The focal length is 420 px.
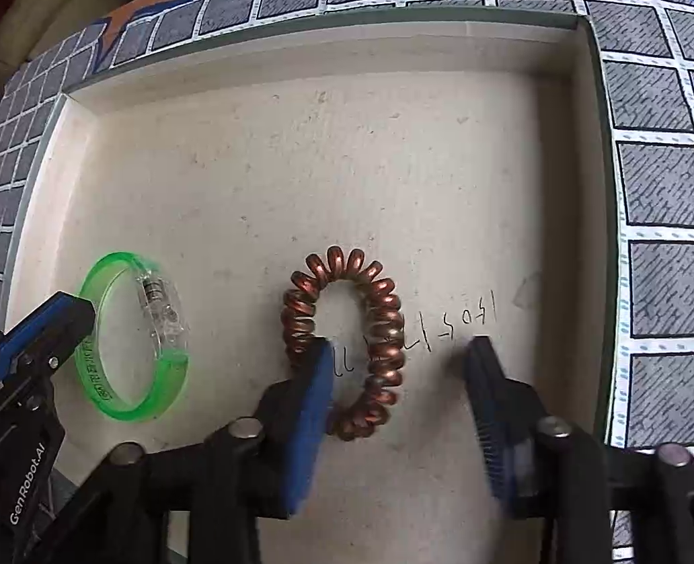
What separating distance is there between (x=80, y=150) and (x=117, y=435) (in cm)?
17.8

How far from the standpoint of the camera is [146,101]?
0.205 metres

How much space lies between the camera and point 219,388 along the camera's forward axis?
0.158 metres

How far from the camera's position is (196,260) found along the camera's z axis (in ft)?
0.563

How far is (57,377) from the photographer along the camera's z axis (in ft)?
0.658

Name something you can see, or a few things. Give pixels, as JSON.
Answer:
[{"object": "copper coil bracelet", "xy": [348, 337]}]

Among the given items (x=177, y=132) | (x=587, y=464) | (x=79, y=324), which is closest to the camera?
(x=587, y=464)

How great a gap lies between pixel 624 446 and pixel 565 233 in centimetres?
7.7

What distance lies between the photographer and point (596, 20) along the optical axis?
13.1cm

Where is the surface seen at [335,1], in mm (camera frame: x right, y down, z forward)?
(-10, -143, 177)

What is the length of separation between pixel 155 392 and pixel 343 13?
0.545 ft

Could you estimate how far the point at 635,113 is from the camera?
0.121 meters

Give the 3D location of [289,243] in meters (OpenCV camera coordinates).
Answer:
(-0.022, -0.015, 0.157)

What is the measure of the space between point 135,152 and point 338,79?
0.403 feet

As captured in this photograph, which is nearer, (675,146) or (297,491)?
(297,491)

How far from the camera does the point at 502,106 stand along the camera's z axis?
13.8cm

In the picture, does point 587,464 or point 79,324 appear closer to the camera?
point 587,464

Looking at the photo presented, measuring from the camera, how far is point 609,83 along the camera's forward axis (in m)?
0.126
